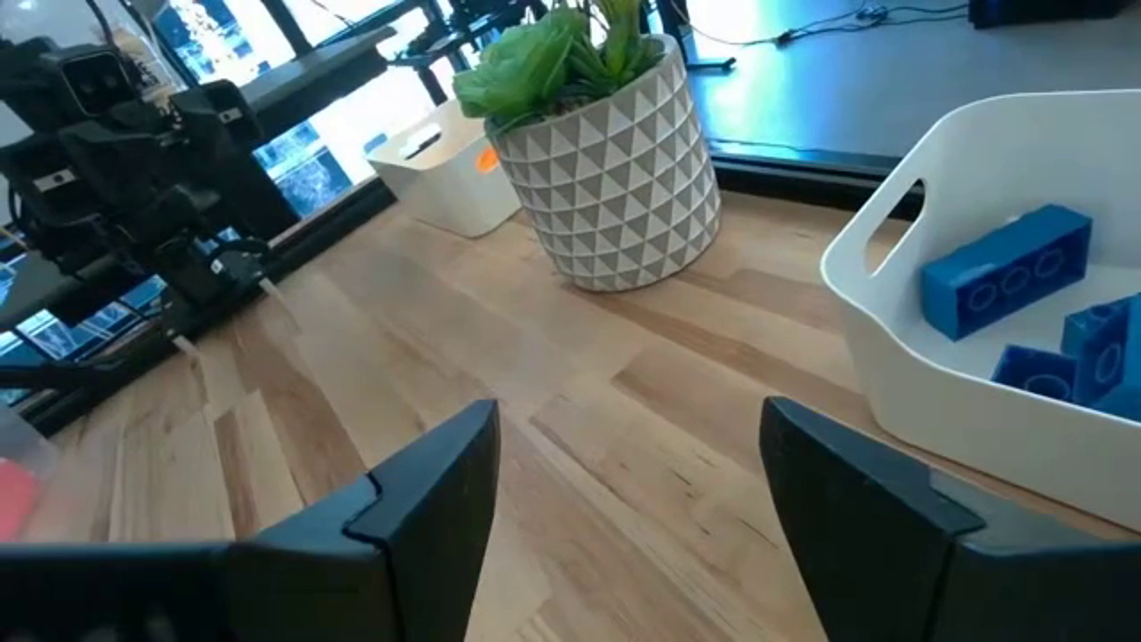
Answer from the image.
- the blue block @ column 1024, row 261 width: 3.6cm
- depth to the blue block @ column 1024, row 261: 24.1cm
